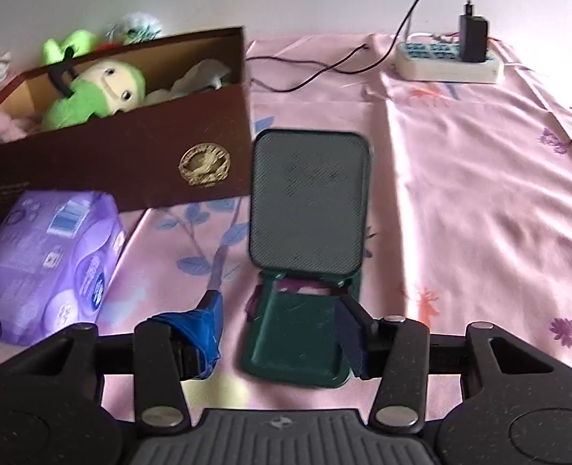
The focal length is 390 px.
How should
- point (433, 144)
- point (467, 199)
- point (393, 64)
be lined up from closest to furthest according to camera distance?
point (467, 199)
point (433, 144)
point (393, 64)

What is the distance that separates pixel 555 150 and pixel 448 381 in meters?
0.342

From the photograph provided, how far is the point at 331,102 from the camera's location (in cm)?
49.8

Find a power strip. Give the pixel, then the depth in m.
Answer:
(447, 66), 0.510 m

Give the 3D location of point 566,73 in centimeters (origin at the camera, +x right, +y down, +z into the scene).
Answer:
(65.0, -35.1, 69.6)

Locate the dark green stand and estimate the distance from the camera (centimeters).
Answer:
[299,337], 25.5 centimeters

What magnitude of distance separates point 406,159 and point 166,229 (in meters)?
0.243

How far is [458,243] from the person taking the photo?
1.008 ft

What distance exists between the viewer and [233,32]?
1.446 feet

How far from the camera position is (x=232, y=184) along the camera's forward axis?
1.178 ft

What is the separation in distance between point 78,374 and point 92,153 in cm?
28.0

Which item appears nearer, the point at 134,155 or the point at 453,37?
the point at 134,155

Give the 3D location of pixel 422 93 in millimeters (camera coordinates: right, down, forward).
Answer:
(187, -187, 498)

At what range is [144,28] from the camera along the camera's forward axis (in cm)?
65.0

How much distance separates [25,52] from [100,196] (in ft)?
2.449

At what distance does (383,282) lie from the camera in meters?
0.288

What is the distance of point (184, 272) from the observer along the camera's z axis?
310 millimetres

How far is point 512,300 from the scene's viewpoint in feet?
0.857

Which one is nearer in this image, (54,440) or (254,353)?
(54,440)
